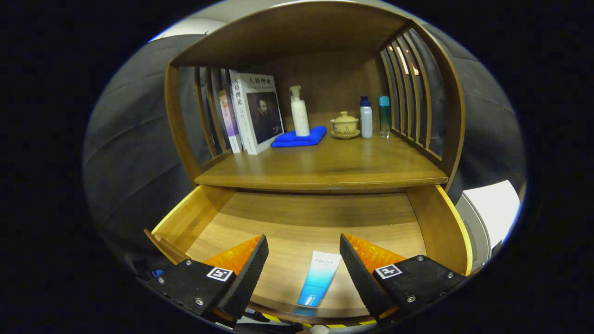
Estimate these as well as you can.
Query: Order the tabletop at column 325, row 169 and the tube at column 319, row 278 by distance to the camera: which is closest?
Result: the tube
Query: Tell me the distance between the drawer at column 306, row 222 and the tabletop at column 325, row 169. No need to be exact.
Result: 134mm
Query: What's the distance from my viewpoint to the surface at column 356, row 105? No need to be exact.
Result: 451mm
